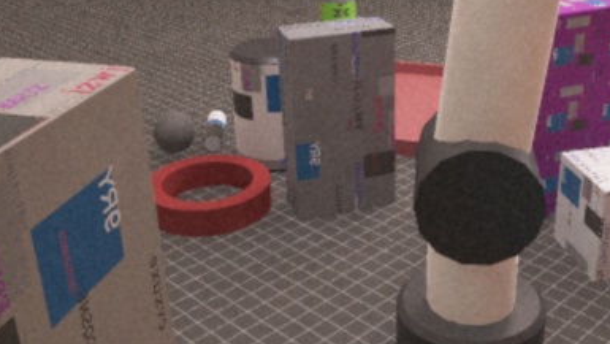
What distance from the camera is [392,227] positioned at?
0.636 metres

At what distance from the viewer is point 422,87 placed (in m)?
0.918

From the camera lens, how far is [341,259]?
0.598 meters

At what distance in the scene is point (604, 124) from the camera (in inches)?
24.32

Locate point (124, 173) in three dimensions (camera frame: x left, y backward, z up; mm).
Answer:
(67, -305, 0)

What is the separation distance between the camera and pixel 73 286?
281 mm

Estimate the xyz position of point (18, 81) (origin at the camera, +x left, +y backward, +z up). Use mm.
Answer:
(102, -294, 33)

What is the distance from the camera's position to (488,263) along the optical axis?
427 millimetres

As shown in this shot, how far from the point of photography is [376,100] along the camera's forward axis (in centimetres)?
62.7

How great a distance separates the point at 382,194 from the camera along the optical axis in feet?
2.181

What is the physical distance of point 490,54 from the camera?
0.388m
